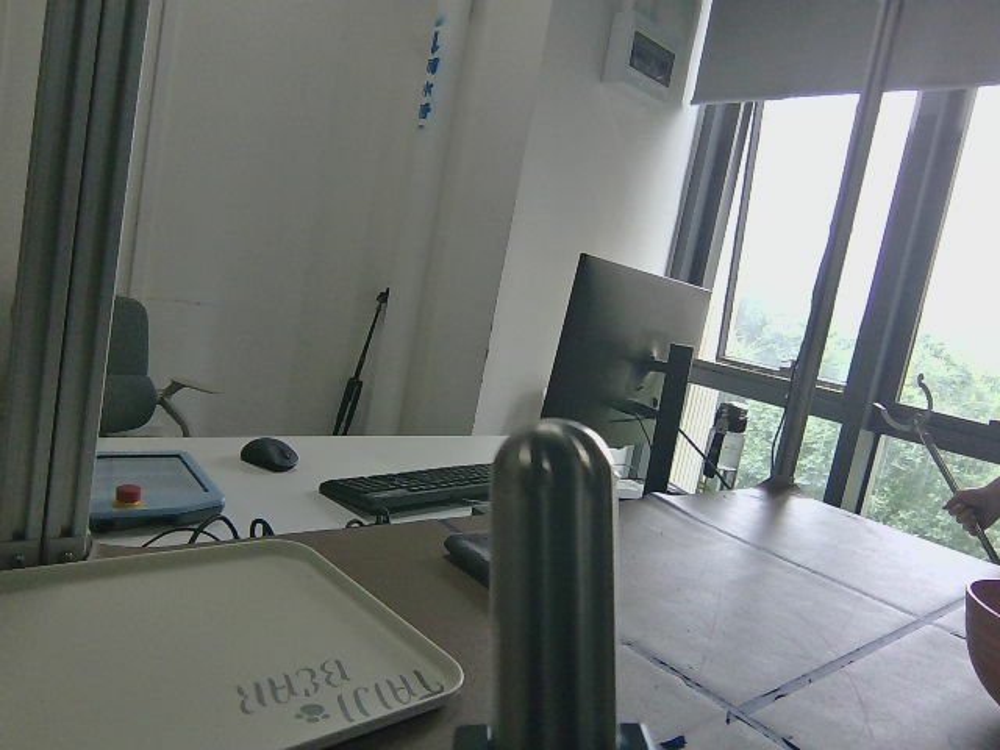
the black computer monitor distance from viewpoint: 125.6 cm
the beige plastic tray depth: 51.8 cm
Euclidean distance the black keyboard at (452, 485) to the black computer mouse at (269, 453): 32.6 cm
